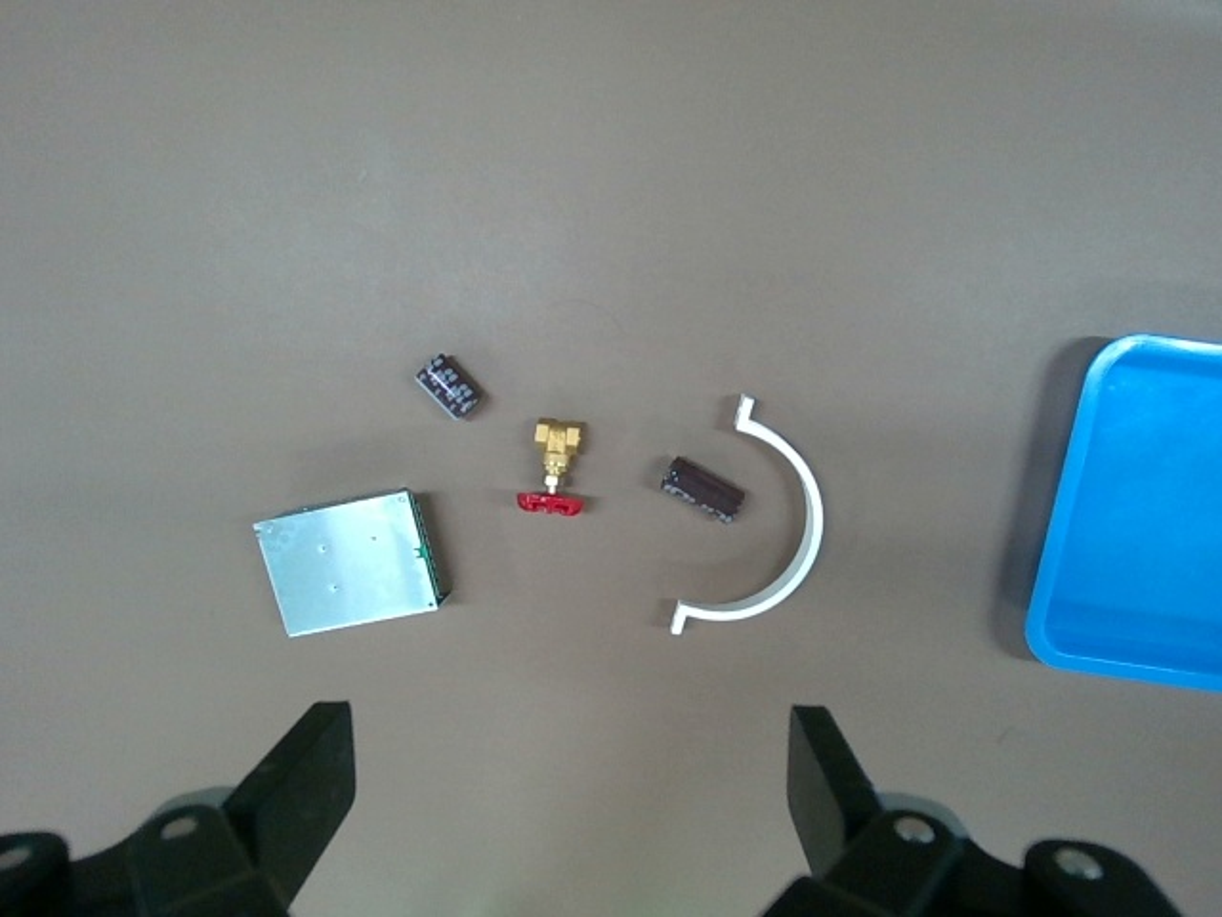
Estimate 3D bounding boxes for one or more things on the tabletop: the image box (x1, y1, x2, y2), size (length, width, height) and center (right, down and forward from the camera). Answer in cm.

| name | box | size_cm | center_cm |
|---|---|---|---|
| white curved plastic handle | [670, 394, 823, 636] | [19.5, 9.5, 2.5] | [11.7, 5.6, 58.9] |

